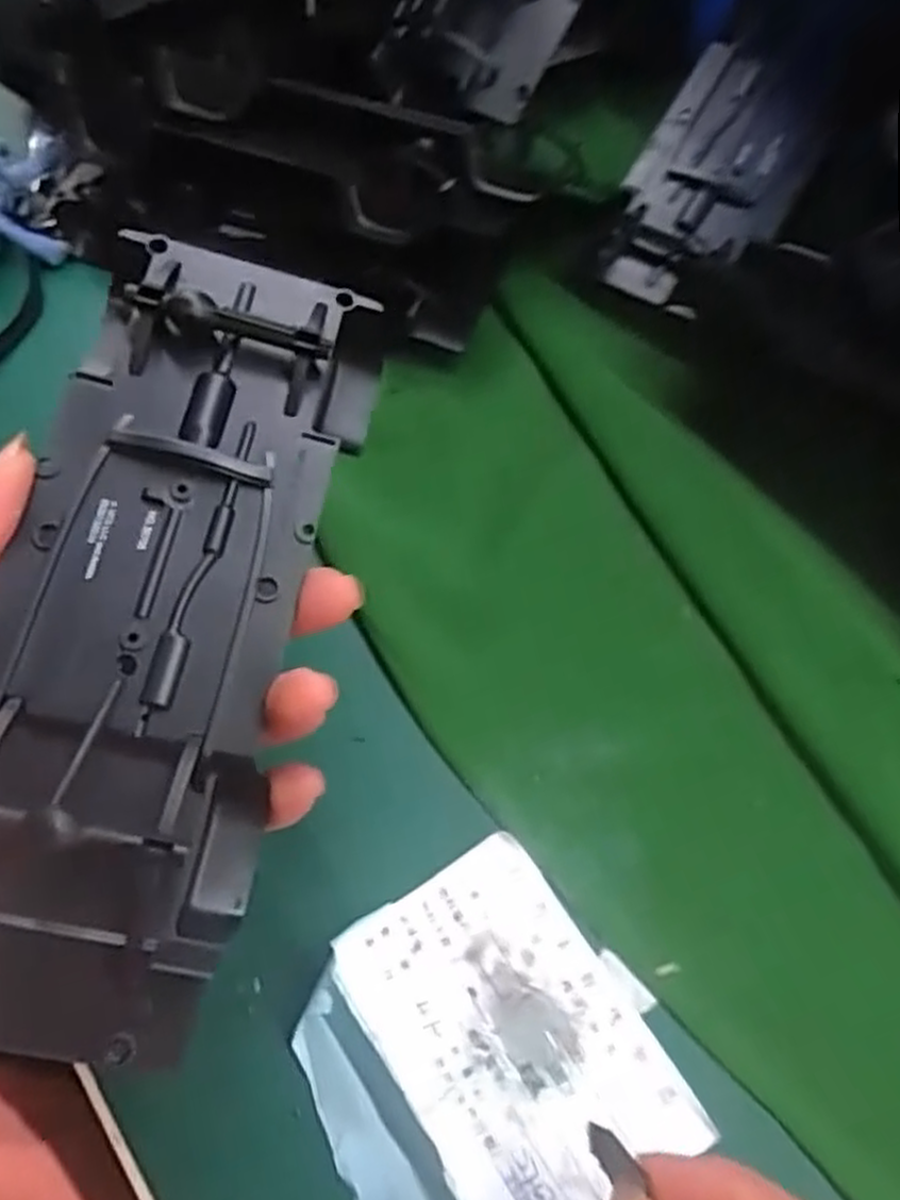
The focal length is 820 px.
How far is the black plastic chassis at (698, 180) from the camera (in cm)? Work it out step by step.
Endpoints: (780, 71), (637, 300)
Physical size: about 11.8 cm
Size in pixels = sqrt((780 - 637)^2 + (300 - 71)^2) = 270 px
Depth = focal length * physical size / size in pixels = 820 * 11.8 / 270 = 35.8 cm
